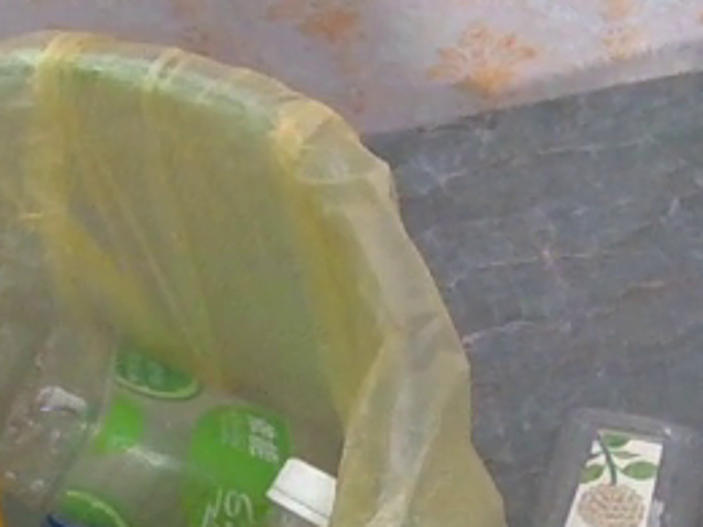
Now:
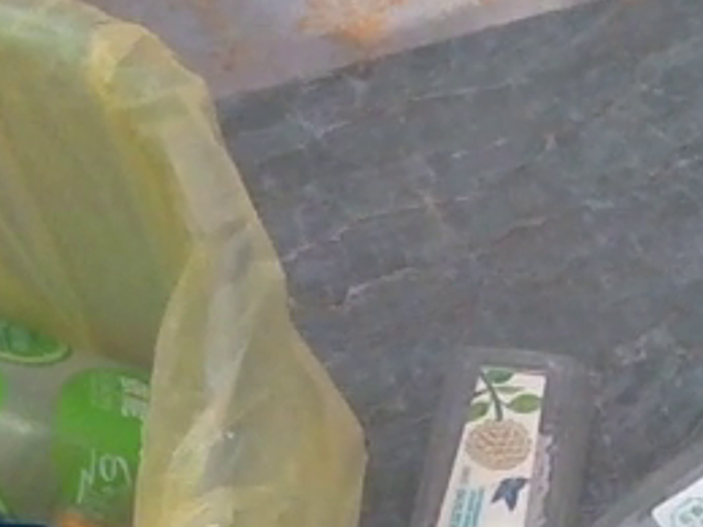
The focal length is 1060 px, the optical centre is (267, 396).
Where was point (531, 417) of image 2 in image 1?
[645, 484]
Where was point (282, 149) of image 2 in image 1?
[403, 193]
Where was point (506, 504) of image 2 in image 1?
out of view
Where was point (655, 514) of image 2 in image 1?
out of view
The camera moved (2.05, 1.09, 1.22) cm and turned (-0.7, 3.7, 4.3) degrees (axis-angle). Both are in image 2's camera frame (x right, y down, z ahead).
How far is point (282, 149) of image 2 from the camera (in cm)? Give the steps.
Same point in image 1: (403, 193)
Lens distortion: small
With the camera's turn undone = (403, 193) rotated by (0.7, -3.7, -4.3) degrees = (318, 174)
Disparity in x = 318 - 282 = 36 px
Pixels from centre = 318 - 267 = 51 px
Depth = (focal length * move right - pixels from centre * move ahead) / disparity = (1060 * 2.05 - 51 * 1.22) / 36 = (2173 - 62.22) / 36 = 2110.78 / 36 = 58.6 cm
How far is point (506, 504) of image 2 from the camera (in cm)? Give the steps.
Same point in image 1: out of view, so can't triangulate
Depth ~ 39.3 cm
